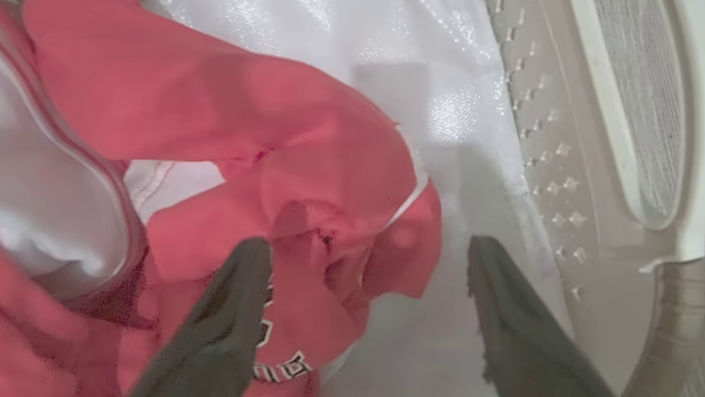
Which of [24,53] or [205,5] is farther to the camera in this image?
[205,5]

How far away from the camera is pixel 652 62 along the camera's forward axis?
284 mm

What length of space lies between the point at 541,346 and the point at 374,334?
156 millimetres

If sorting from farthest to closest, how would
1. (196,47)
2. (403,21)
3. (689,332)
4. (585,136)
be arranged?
1. (403,21)
2. (196,47)
3. (585,136)
4. (689,332)

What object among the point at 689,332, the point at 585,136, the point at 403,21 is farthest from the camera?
the point at 403,21

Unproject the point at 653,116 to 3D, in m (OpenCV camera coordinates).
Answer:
(0.173, -0.047, 0.282)

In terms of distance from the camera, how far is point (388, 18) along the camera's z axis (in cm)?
22.9

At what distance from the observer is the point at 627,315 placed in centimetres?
14.3

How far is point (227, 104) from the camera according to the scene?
0.175 meters

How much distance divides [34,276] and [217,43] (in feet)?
0.346

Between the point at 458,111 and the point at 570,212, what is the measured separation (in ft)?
0.235

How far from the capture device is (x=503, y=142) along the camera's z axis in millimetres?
223

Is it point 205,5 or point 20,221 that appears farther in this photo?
point 205,5

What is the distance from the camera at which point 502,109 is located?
221 millimetres

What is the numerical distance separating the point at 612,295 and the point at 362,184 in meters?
0.084

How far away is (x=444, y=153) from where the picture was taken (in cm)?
22.7

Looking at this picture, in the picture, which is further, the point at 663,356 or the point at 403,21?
the point at 403,21

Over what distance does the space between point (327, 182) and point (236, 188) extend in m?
0.031

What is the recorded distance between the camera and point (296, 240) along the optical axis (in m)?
0.163

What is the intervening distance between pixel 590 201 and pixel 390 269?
3.18 inches

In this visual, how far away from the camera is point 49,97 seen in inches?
8.00

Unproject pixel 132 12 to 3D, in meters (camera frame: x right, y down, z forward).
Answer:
(-0.088, -0.075, 0.211)

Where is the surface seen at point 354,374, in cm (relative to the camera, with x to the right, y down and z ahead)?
(0.1, 7.3, 21.5)
